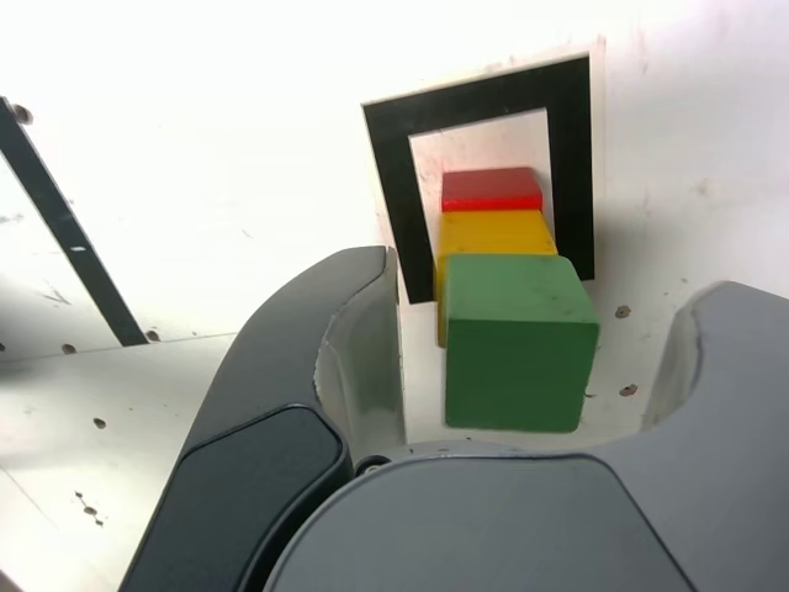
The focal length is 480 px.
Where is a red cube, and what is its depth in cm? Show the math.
Position in the image: (491, 188)
Edges: (441, 189), (539, 188)
Apparent span = sqrt((539 - 441)**2 + (189 - 188)**2) = 98 px
Real span ~ 4.0 cm
Depth = focal length * real span / apparent span = 480 * 4.0 / 98 = 19.6 cm
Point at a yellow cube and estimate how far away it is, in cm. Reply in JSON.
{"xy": [494, 232], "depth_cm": 17.3}
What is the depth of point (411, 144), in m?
0.223
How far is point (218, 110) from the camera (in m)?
0.224
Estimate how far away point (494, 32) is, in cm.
19.6
